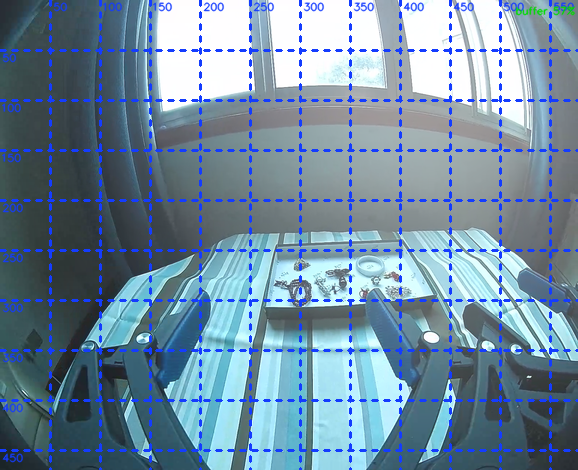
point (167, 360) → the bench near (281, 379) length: 0.284 metres
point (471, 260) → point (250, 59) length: 1.096 metres
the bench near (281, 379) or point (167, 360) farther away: The bench near (281, 379)
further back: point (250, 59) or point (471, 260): Point (250, 59)
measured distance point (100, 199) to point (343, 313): 0.824 metres
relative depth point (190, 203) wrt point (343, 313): 0.558 metres
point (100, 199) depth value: 0.566 metres
